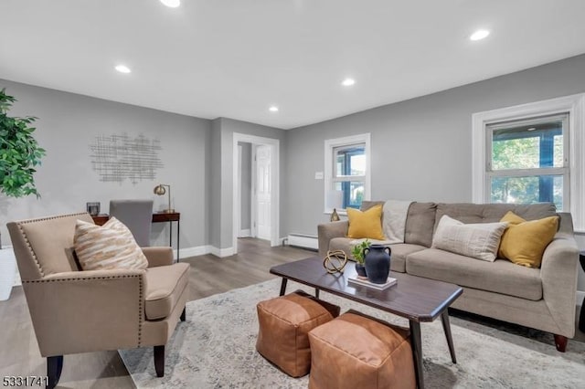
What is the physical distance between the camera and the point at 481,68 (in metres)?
2.75

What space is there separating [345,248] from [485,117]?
2168 millimetres

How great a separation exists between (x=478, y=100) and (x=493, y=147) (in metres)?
0.56

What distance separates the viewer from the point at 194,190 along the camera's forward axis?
4574 mm

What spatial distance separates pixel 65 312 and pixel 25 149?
2.21 metres

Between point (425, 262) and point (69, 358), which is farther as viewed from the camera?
point (425, 262)

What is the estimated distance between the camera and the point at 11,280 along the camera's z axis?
2.70 metres

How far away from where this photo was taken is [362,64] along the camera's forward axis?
8.81 feet

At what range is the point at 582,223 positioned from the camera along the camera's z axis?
2.47 metres

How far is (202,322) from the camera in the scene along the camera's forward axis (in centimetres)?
218

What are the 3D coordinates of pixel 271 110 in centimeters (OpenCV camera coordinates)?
(-32, -131, 422)

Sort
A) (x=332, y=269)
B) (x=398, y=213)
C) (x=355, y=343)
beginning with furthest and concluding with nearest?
1. (x=398, y=213)
2. (x=332, y=269)
3. (x=355, y=343)

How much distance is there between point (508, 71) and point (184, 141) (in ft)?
14.4

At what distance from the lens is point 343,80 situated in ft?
10.1

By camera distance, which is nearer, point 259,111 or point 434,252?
point 434,252

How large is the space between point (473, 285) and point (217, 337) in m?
2.00

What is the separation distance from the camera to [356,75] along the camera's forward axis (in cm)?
294

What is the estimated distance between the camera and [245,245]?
5.42 meters

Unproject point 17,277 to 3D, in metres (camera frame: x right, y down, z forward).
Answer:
(-3.19, 0.96, 3.13)

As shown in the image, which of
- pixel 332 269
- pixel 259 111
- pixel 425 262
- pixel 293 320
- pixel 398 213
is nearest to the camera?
pixel 293 320

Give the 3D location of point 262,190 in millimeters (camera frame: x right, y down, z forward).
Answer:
(-688, -95, 6254)

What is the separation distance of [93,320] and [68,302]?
0.16 m
